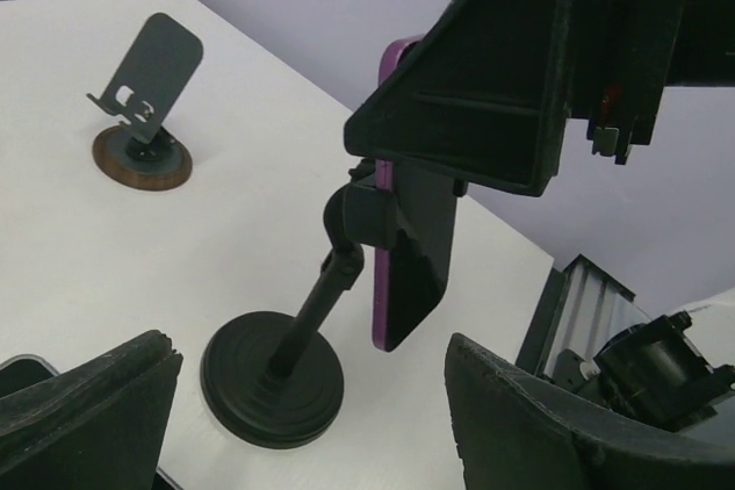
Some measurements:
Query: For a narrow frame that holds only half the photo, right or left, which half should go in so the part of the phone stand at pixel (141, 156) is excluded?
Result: right
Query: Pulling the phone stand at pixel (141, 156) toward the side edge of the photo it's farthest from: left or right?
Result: right
